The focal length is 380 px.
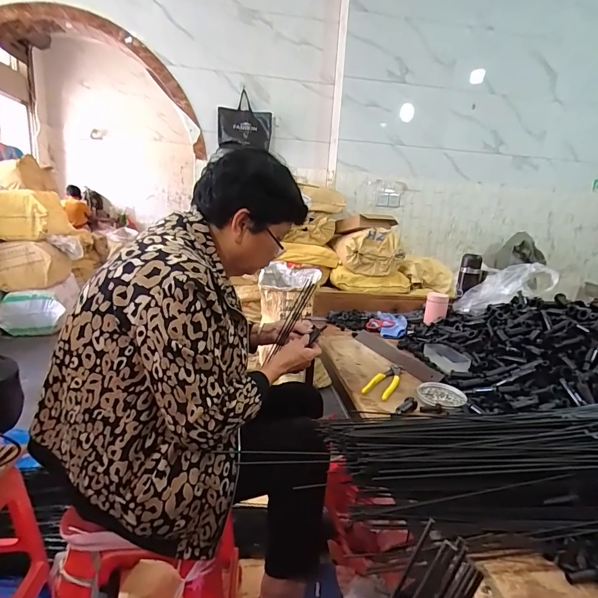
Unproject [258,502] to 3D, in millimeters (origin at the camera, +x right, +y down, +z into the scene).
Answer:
(-139, 709, 1334)

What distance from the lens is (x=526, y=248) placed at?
2.444m

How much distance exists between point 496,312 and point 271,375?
62.0 cm

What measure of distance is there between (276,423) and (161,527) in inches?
11.52

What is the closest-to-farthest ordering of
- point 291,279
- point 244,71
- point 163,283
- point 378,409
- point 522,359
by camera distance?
point 163,283 < point 378,409 < point 522,359 < point 291,279 < point 244,71

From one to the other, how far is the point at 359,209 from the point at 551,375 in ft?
6.745

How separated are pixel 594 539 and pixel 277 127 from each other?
274.9 centimetres

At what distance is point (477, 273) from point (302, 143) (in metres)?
1.876

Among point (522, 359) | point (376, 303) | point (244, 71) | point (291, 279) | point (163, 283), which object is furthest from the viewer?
point (244, 71)

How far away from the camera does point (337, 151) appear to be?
2524mm

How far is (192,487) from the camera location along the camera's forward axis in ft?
2.282

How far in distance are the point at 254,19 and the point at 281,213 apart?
208.1cm

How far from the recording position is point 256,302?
2290 millimetres

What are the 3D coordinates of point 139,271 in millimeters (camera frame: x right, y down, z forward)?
(-269, -47, 646)

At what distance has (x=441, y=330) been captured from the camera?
102.2cm

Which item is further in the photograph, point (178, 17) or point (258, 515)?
point (178, 17)

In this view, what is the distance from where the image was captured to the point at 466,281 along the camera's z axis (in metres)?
1.213

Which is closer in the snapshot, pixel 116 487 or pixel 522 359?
pixel 116 487

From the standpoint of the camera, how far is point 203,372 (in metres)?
0.644

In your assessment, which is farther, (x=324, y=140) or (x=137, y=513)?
(x=324, y=140)

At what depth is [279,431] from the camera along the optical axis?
2.801 feet

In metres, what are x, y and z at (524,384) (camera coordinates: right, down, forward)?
(0.444, 0.167, 0.754)

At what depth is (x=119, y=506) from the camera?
68.0 centimetres
